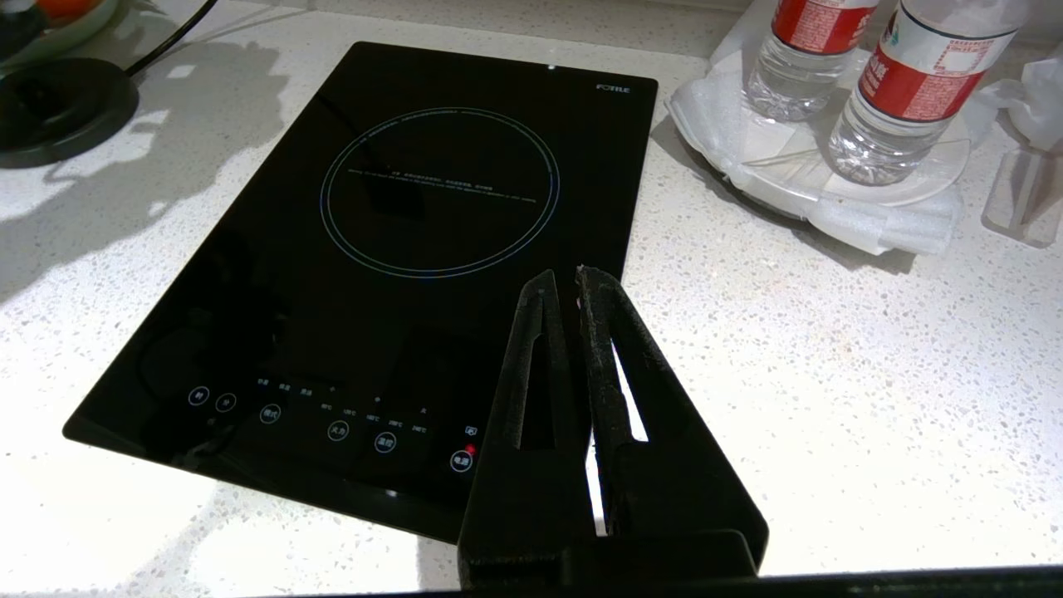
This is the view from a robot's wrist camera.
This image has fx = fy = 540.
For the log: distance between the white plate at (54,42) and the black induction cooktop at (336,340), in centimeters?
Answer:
Around 48.6cm.
